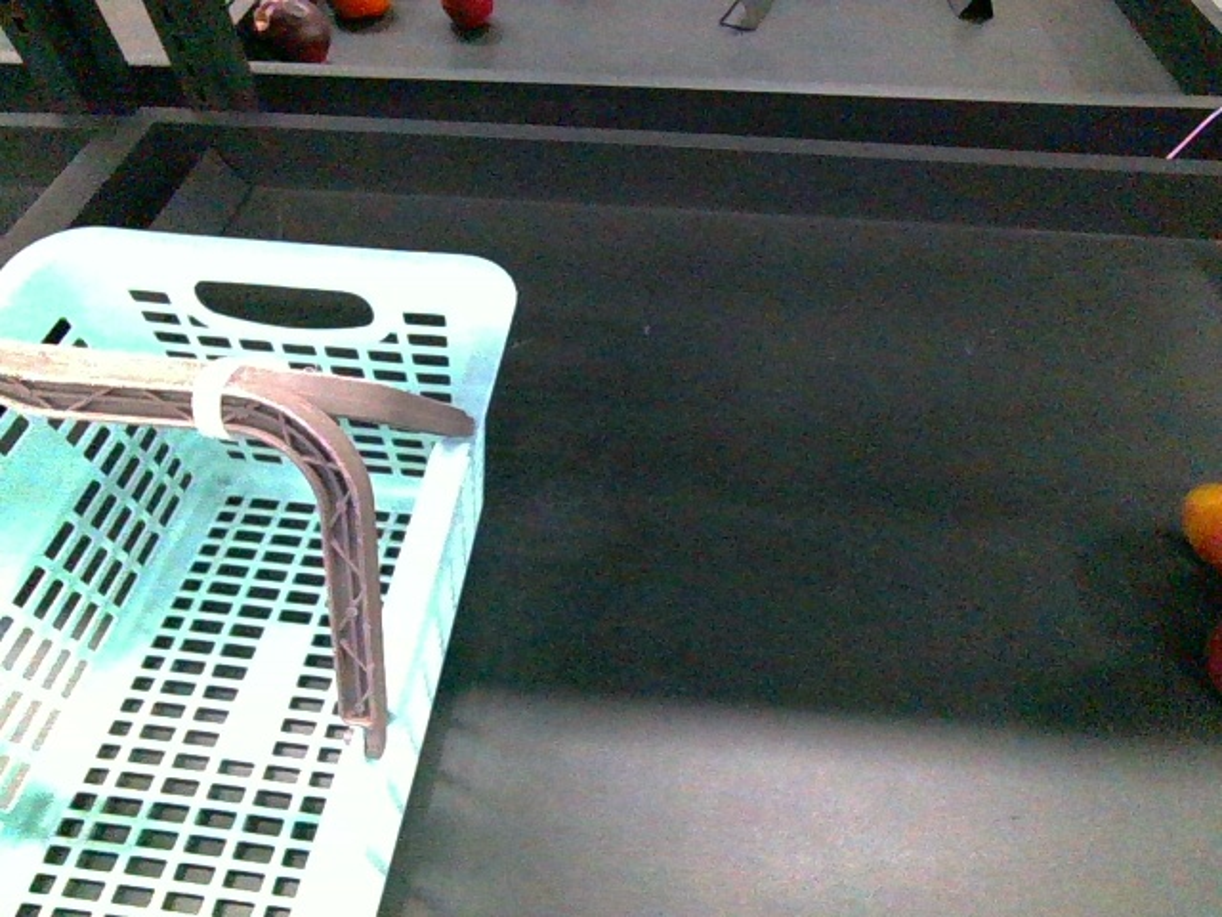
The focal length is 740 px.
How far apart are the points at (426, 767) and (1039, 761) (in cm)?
36.9
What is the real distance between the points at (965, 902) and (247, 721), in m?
0.43
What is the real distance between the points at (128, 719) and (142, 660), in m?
0.04
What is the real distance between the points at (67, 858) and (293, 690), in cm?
13.9
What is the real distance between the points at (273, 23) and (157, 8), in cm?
25.3
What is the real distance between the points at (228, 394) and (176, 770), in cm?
35.9
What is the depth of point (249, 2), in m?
0.94
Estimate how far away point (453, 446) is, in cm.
32.9
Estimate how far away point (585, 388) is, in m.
0.68
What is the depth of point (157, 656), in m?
0.49
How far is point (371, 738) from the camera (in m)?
0.26
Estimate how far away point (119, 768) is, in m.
0.45
